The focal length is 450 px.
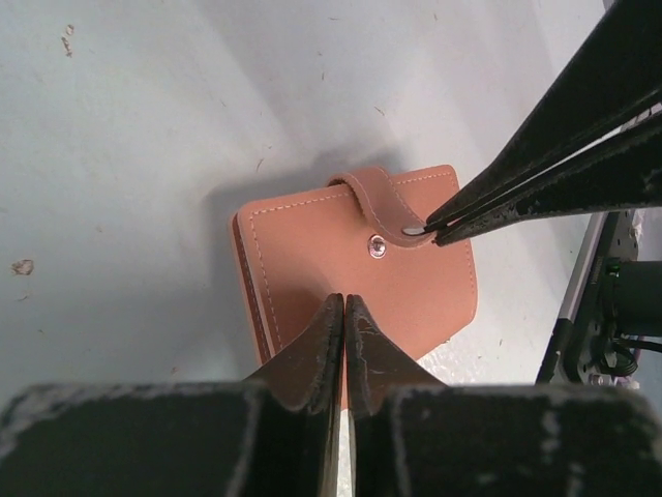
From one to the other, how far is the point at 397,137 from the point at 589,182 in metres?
0.113

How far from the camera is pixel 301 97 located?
0.165 m

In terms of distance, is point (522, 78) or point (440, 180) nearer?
point (440, 180)

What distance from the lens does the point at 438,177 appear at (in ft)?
0.596

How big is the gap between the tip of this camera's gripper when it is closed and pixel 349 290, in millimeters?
9

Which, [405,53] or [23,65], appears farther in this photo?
[405,53]

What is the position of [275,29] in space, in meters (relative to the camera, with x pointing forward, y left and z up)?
(0.159, 0.020, 0.078)

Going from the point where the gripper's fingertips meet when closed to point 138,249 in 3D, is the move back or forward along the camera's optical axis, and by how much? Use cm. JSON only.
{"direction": "back", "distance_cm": 2.5}

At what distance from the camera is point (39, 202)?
109 mm

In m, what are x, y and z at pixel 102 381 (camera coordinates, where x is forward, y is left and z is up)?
(0.117, 0.059, -0.034)

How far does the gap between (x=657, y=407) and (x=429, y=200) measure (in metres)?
0.498

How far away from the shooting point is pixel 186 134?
0.135m

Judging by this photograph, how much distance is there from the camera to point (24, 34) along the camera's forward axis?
0.357ft

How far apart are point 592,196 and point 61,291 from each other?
0.425ft

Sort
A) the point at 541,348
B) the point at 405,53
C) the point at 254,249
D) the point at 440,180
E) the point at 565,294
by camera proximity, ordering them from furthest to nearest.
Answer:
the point at 565,294
the point at 541,348
the point at 405,53
the point at 440,180
the point at 254,249

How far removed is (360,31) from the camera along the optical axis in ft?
0.619

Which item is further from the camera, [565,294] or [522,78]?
[565,294]

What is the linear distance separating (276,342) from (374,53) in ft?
0.436

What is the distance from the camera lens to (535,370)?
288 millimetres

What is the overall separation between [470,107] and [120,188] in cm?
19.5

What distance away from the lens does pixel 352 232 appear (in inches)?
6.20

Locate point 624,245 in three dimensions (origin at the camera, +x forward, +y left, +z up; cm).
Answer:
(40.2, -27.4, 0.2)

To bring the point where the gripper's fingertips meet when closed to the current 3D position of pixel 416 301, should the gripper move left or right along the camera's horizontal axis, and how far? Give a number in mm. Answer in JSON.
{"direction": "right", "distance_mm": 30}

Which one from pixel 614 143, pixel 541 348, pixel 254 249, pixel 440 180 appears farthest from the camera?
pixel 541 348

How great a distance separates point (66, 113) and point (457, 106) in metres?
0.189

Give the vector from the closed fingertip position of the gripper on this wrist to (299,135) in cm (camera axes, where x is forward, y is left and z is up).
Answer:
(1.5, 1.6, 6.0)

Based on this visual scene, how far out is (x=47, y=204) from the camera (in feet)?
0.362
